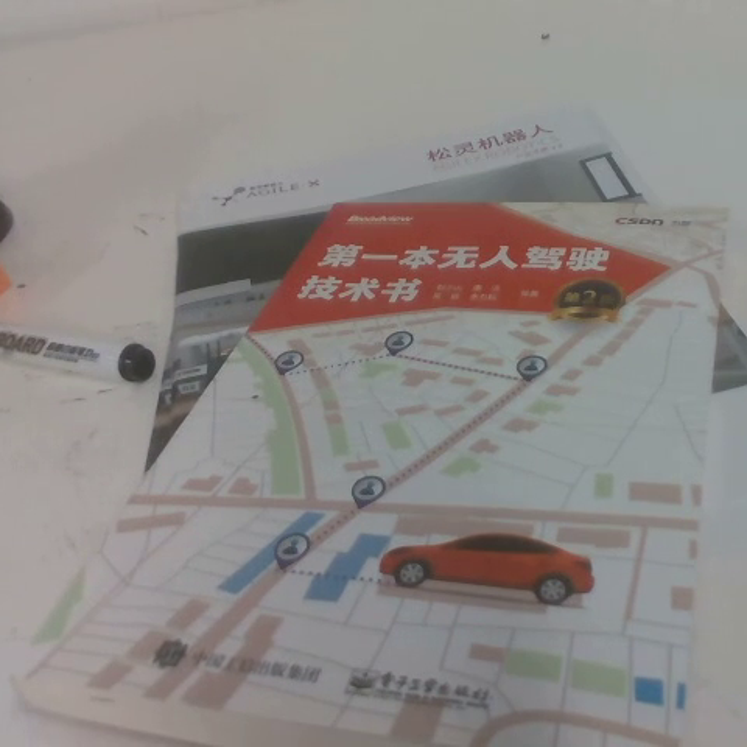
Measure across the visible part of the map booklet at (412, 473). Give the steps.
Actual size ≈ 18.3 cm
Opposite edges: (162, 455), (702, 494)
Apparent size = √((702 − 162)² + (494 − 455)²) = 541 px
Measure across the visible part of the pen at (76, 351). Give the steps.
Actual size ≈ 1.5 cm
Opposite edges: (73, 373), (79, 336)
Apparent size = √((79 − 73)² + (373 − 336)²) = 37 px
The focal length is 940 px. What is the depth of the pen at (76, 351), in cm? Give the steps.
Depth = focal length × actual size ÷ apparent size = 940 × 1.5 ÷ 37 = 38.1 cm
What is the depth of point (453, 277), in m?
0.373
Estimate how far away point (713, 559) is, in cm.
27.3
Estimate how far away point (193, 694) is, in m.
0.253
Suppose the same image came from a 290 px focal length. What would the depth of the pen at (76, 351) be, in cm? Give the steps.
Depth = focal length × actual size ÷ apparent size = 290 × 1.5 ÷ 37 = 11.8 cm
